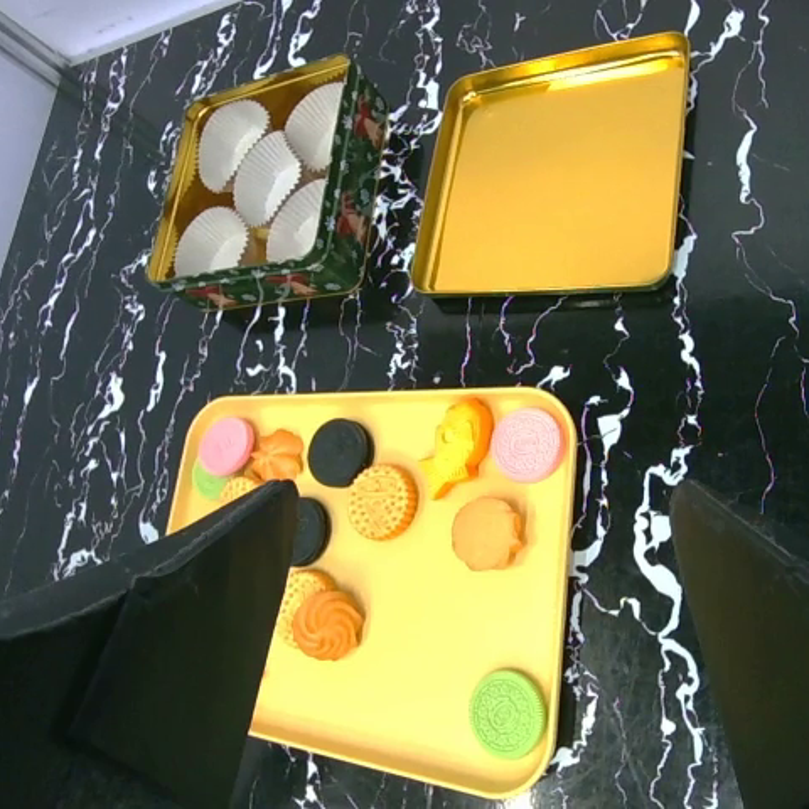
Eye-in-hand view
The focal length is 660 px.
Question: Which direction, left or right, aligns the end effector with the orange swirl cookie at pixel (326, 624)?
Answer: For the orange swirl cookie at pixel (326, 624), it's left.

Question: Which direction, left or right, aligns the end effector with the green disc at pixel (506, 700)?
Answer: For the green disc at pixel (506, 700), it's right.

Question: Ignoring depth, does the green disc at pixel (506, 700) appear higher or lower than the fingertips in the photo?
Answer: In the photo, the green disc at pixel (506, 700) appears lower than the fingertips.

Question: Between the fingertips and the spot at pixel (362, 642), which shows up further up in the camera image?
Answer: In the camera image, the fingertips appear further up.

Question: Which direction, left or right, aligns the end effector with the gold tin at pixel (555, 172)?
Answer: For the gold tin at pixel (555, 172), it's right.

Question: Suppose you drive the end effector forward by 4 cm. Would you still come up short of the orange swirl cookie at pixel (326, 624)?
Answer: yes

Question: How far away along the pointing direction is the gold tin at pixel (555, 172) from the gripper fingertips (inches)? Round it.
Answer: 13 in more.

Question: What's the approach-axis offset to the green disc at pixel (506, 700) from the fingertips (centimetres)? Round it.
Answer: Still 3 cm.

